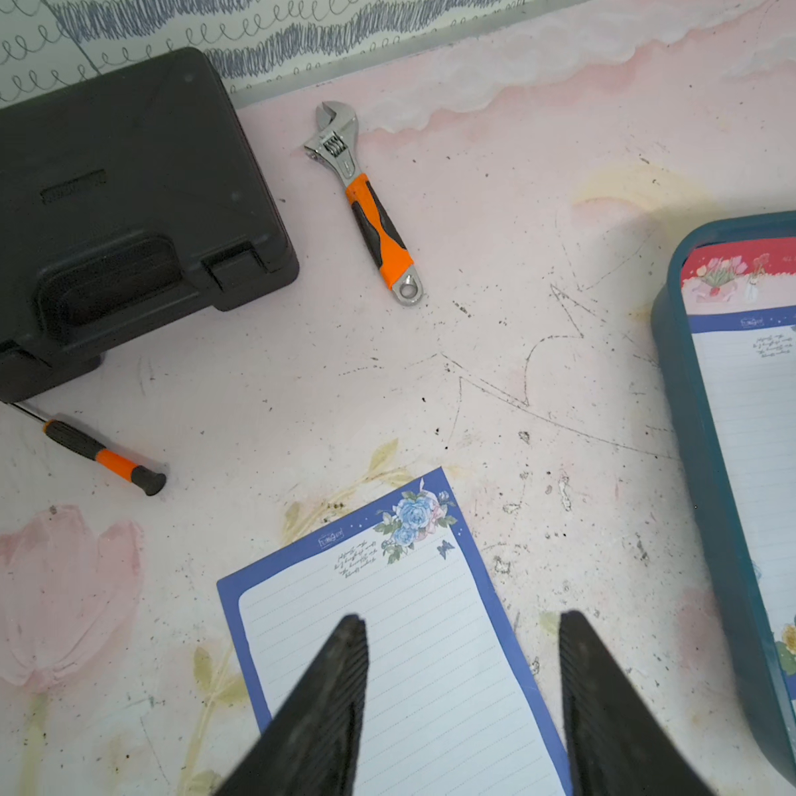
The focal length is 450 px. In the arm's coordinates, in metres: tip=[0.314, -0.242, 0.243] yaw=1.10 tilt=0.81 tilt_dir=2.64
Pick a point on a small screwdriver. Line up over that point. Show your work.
Small screwdriver: at (101, 452)
Where the gripper would land: (452, 581)
Offset right in the image ≈ -0.247 m
Offset up in the image ≈ 0.080 m
Image right, in the arm's axes = (cos(yaw), sin(yaw)) = (cos(1.10), sin(1.10)) = (0.454, 0.891)
Image up, in the arm's axes = (-sin(yaw), cos(yaw)) = (-0.891, 0.454)
Move = offset right × image right + offset up × image up = -0.247 × (0.454, 0.891) + 0.080 × (-0.891, 0.454) = (-0.183, -0.184) m
Target = tip + move = (0.314, -0.242) + (-0.183, -0.184) = (0.131, -0.426) m
Length of the move = √((-0.183)² + (-0.184)²) = 0.260 m
Lined up before moving (within 0.02 m)? 0.260 ≥ 0.02, so no
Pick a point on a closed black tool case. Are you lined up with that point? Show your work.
Closed black tool case: at (69, 221)
Where the gripper would land: (452, 581)
Offset right in the image ≈ -0.261 m
Offset up in the image ≈ 0.215 m
Image right, in the arm's axes = (cos(yaw), sin(yaw)) = (cos(1.10), sin(1.10)) = (0.454, 0.891)
Image up, in the arm's axes = (-sin(yaw), cos(yaw)) = (-0.891, 0.454)
Move = offset right × image right + offset up × image up = -0.261 × (0.454, 0.891) + 0.215 × (-0.891, 0.454) = (-0.310, -0.135) m
Target = tip + move = (0.314, -0.242) + (-0.310, -0.135) = (0.004, -0.377) m
Length of the move = √((-0.310)² + (-0.135)²) = 0.338 m
Lined up (within 0.02 m)? 0.338 ≥ 0.02, so no
